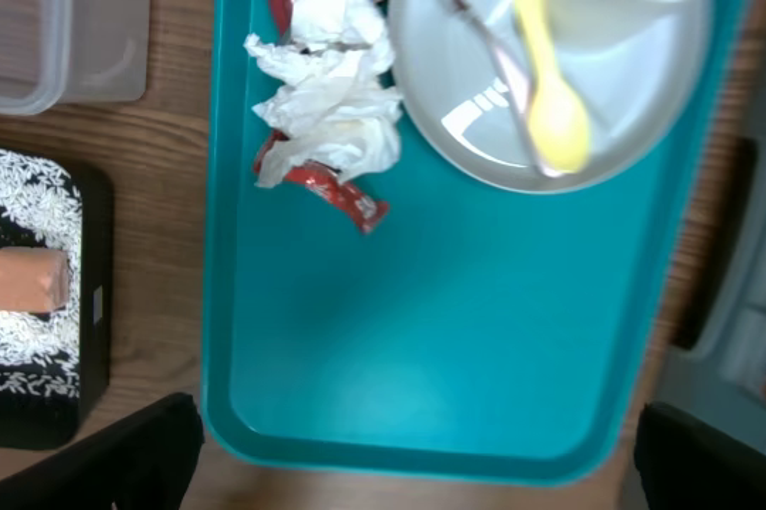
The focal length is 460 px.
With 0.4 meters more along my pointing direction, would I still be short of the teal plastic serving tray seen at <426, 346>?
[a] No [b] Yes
a

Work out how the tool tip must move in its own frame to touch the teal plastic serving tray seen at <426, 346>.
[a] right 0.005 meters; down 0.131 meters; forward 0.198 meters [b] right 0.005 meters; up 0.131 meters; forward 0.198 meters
a

